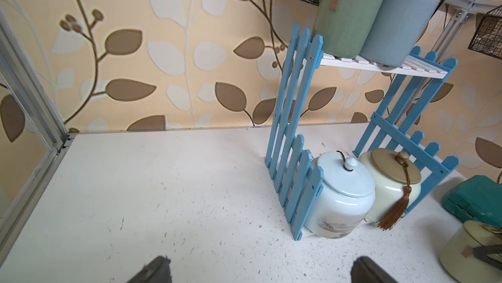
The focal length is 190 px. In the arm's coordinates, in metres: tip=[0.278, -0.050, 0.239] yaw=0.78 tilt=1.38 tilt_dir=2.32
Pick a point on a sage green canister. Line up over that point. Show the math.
Sage green canister: pixel (349, 6)
Going straight down, the gripper lands: below the picture
Error right in the picture ≈ 0.091 m
Error up in the picture ≈ 0.250 m
Picture right, in the arm's axes = (cos(yaw), sin(yaw)) = (cos(0.78), sin(0.78)) = (0.711, 0.703)
Picture up, in the arm's axes = (-sin(yaw), cos(yaw)) = (-0.703, 0.711)
Move = error right * picture right + error up * picture up = 0.091 * (0.711, 0.703) + 0.250 * (-0.703, 0.711) = (-0.111, 0.242) m
Goal = tip + move = (0.278, -0.050) + (-0.111, 0.242) = (0.167, 0.192) m
Distance to move = sqrt((-0.111)^2 + 0.242^2) = 0.266 m
Lined up before the move (within 0.02 m)? 0.266 >= 0.02, so no
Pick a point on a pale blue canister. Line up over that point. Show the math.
Pale blue canister: pixel (408, 6)
Going straight down, the gripper lands: below the picture
Error right in the picture ≈ 0.175 m
Error up in the picture ≈ 0.269 m
Picture right, in the arm's axes = (cos(yaw), sin(yaw)) = (cos(0.78), sin(0.78)) = (0.711, 0.703)
Picture up, in the arm's axes = (-sin(yaw), cos(yaw)) = (-0.703, 0.711)
Move = error right * picture right + error up * picture up = 0.175 * (0.711, 0.703) + 0.269 * (-0.703, 0.711) = (-0.065, 0.314) m
Goal = tip + move = (0.278, -0.050) + (-0.065, 0.314) = (0.213, 0.264) m
Distance to move = sqrt((-0.065)^2 + 0.314^2) = 0.321 m
Lined up before the move (within 0.02 m)? 0.321 >= 0.02, so no
